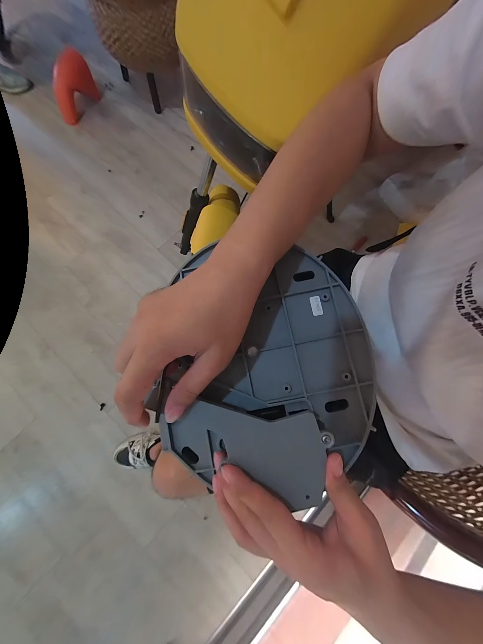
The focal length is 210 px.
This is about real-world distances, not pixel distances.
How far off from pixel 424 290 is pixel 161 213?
42.02 inches

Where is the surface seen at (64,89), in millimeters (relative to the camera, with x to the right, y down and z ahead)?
(-797, -1047, 946)

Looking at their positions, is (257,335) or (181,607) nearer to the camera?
(257,335)

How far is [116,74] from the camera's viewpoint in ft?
3.64

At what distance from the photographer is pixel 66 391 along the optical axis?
85.0 cm

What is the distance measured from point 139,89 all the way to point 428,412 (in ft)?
5.90

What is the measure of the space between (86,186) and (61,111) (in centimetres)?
38.6

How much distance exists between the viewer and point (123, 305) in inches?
35.11

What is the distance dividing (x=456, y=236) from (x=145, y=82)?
1641 millimetres

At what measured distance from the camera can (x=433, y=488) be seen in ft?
1.20

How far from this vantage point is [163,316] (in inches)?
5.80

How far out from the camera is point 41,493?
736 millimetres

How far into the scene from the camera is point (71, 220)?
3.180 feet

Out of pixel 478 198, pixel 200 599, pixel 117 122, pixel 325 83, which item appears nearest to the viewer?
pixel 478 198

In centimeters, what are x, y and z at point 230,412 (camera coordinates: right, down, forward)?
(-1.0, 7.8, 18.1)

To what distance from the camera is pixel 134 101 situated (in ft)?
3.66

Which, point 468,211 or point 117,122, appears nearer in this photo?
point 468,211

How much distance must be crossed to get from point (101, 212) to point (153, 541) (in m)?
1.31

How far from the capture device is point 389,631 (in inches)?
6.25

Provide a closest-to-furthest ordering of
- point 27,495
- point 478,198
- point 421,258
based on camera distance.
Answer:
point 478,198 < point 421,258 < point 27,495

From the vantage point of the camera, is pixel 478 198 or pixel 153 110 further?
pixel 153 110

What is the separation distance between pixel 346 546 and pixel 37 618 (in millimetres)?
1179

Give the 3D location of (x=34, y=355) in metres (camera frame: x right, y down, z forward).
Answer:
(-0.884, 0.142, 0.894)
